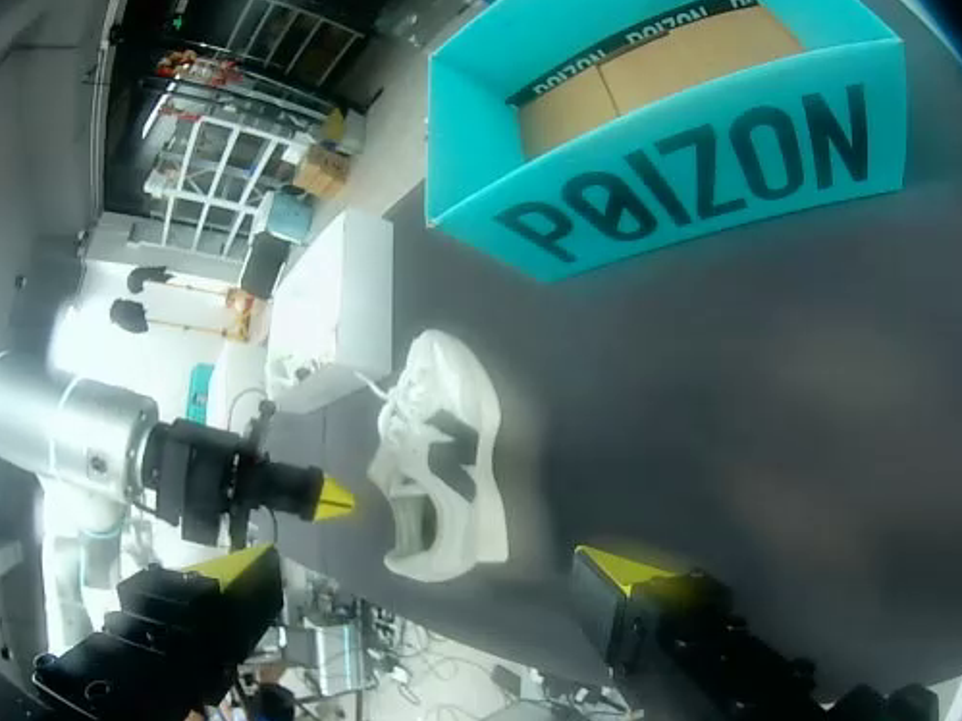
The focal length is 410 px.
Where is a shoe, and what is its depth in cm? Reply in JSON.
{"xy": [432, 467], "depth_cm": 40.3}
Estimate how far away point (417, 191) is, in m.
0.639
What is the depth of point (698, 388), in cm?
27.5
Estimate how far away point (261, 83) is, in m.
2.394
